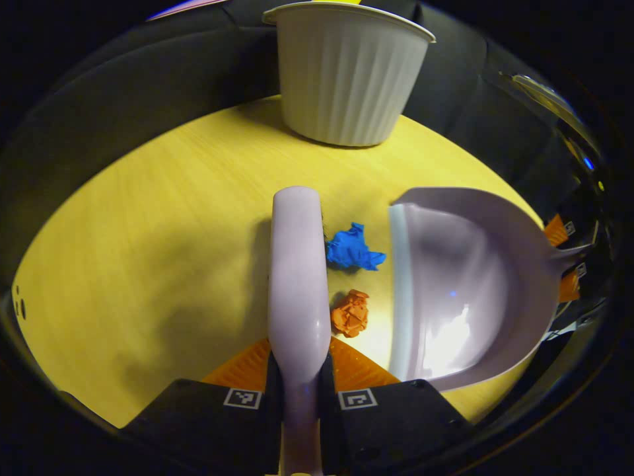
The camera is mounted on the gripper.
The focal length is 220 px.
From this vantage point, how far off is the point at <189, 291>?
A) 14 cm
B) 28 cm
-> A
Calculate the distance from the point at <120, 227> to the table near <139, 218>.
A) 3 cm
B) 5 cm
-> A
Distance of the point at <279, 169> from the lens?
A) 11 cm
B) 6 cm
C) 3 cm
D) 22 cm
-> D
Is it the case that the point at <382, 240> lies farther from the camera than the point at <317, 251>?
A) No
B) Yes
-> B
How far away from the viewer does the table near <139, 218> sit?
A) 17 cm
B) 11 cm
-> A
